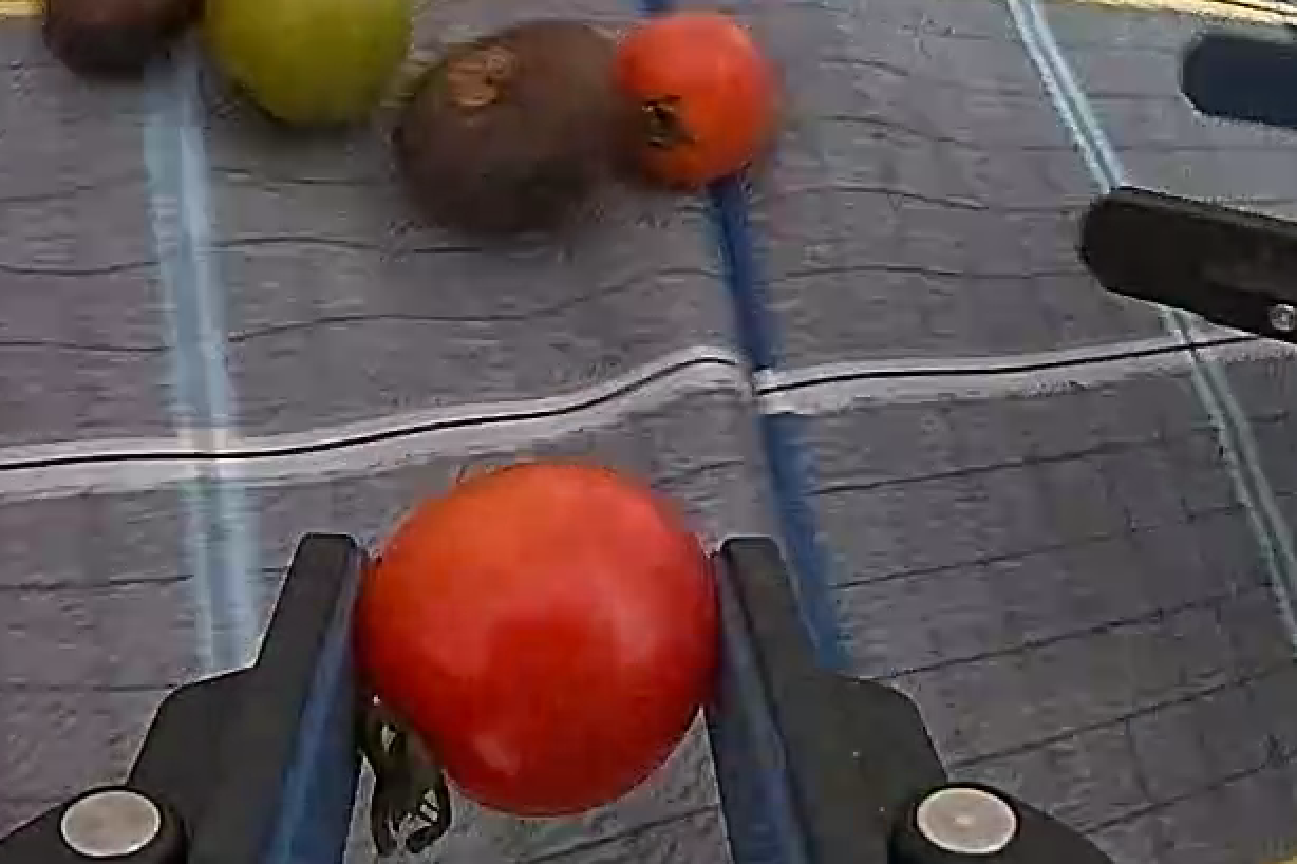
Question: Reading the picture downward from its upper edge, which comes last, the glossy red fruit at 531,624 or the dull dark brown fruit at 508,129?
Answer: the glossy red fruit

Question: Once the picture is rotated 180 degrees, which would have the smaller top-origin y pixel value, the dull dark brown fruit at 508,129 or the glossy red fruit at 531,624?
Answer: the glossy red fruit

